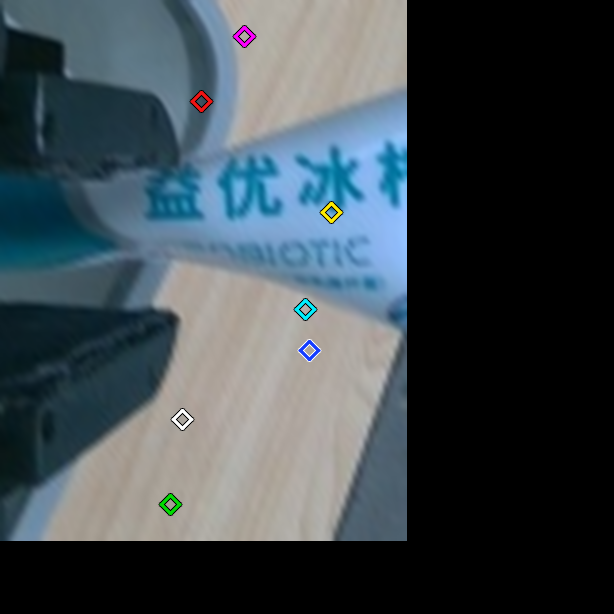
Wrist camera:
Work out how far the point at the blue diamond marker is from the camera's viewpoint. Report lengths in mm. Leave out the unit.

363

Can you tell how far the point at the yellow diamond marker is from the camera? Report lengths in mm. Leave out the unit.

85

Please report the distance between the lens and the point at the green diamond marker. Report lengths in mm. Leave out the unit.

315

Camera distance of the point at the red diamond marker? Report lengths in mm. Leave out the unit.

165

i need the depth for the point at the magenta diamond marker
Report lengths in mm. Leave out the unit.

323

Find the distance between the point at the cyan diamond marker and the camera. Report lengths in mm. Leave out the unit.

360

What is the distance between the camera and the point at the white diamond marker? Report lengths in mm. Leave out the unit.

316

